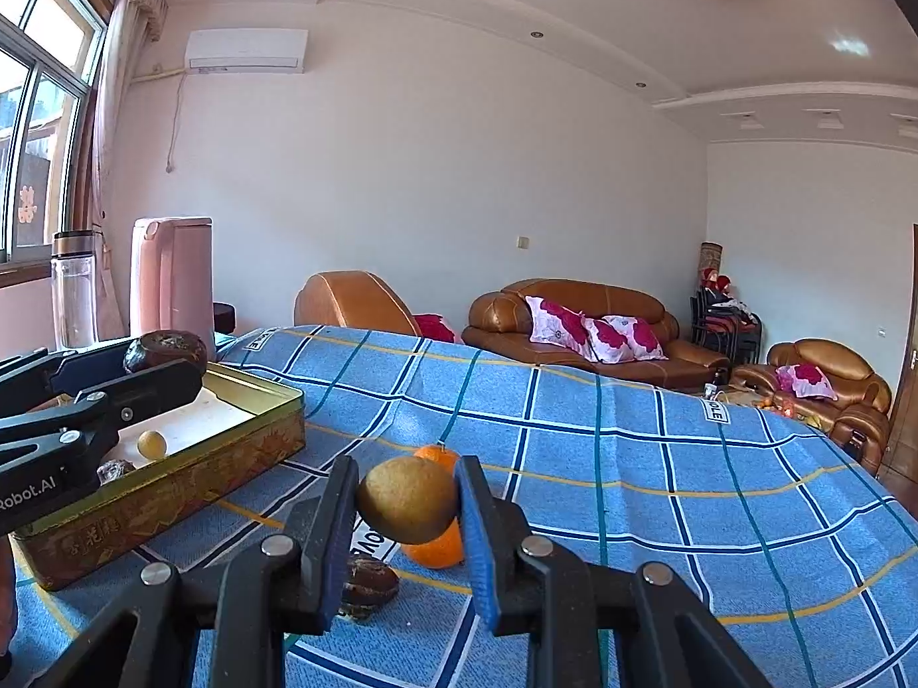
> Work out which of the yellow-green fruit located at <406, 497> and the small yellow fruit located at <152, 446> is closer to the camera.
It looks like the yellow-green fruit is nearer.
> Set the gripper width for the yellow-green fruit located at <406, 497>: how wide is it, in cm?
2.6 centimetres or so.
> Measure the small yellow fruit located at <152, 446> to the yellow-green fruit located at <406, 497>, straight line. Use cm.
Around 29.3 centimetres, point to point.
